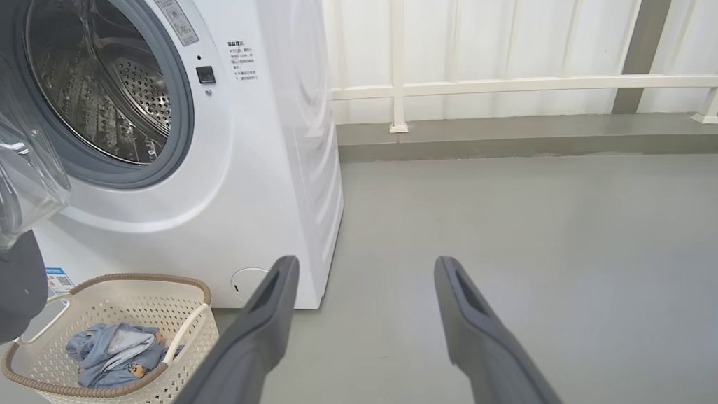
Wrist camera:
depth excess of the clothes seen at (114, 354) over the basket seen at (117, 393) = 4.1 in
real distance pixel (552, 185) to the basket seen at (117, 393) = 43.5 in
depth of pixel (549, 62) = 47.3 in
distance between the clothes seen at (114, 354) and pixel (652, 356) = 33.7 in
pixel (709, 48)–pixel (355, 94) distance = 45.9 in
